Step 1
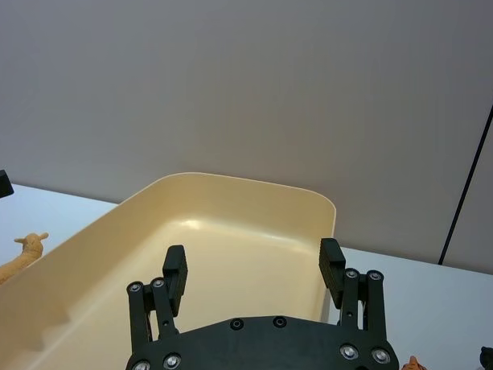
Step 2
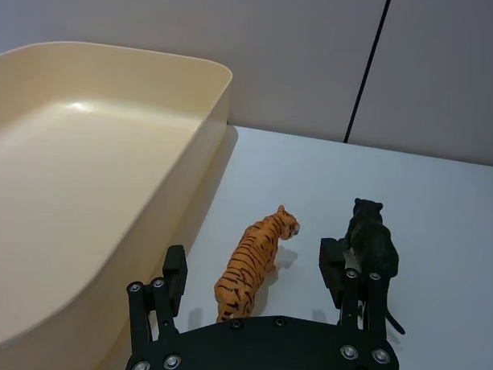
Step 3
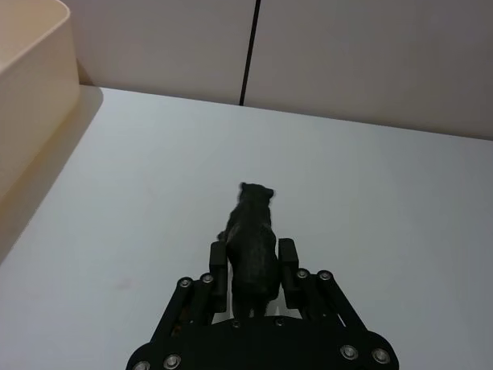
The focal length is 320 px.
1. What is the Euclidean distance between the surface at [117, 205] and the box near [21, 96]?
9 cm
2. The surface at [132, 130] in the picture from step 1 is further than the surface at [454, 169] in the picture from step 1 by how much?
by 13 cm
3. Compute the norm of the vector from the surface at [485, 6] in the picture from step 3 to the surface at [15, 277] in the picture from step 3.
My estimate is 40 cm.
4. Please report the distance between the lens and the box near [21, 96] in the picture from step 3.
Roughly 19 cm.
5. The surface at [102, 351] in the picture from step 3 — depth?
Approximately 17 cm.
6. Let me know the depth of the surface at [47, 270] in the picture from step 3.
19 cm.
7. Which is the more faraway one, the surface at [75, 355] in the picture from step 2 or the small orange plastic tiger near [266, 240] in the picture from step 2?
The small orange plastic tiger near [266, 240] in the picture from step 2, I'd say.
